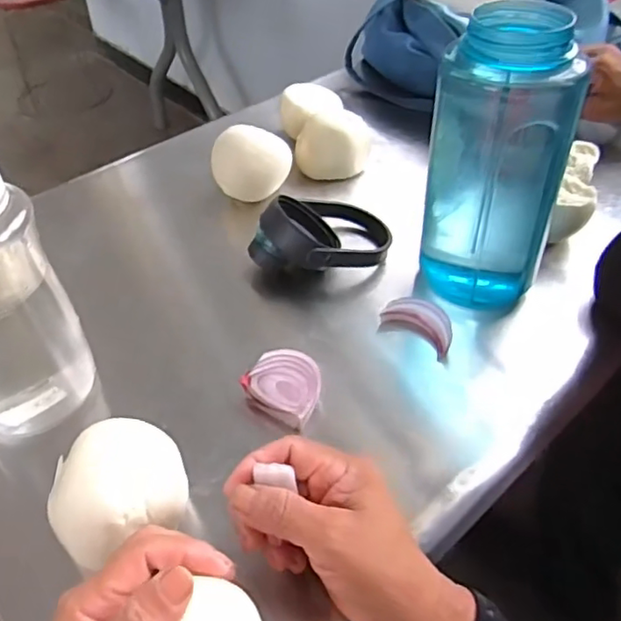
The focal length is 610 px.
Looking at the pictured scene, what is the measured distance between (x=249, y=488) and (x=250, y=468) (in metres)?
0.011

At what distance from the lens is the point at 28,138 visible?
237.0 centimetres

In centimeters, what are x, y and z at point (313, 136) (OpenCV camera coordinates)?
(0.3, -19.1, 64.3)

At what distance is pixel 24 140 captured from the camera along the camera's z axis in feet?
7.742

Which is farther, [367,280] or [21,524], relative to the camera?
[367,280]

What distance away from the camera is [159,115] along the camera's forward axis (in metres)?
2.162

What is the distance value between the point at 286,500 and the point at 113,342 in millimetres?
828

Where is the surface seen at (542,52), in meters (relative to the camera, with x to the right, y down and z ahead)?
(0.153, -0.171, 0.384)

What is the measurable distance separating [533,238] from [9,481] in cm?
43.6

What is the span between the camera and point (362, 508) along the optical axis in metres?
0.328

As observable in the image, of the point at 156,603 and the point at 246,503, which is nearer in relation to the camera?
the point at 156,603

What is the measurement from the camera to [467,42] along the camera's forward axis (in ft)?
1.341

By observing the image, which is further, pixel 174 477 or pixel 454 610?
pixel 174 477

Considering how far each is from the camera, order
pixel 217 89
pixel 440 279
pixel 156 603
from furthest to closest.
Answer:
pixel 217 89 > pixel 440 279 > pixel 156 603

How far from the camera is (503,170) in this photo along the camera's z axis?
424 mm

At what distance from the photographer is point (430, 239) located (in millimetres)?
510

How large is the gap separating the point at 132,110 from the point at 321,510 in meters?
2.367

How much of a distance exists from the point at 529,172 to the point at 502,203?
3.0 cm

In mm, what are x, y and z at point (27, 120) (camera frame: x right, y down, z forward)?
(-1162, -784, 2408)

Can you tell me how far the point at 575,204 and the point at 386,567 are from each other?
36.7 cm

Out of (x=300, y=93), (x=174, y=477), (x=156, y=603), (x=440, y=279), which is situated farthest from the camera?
(x=300, y=93)

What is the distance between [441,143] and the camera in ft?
1.486

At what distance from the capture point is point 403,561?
0.329 meters
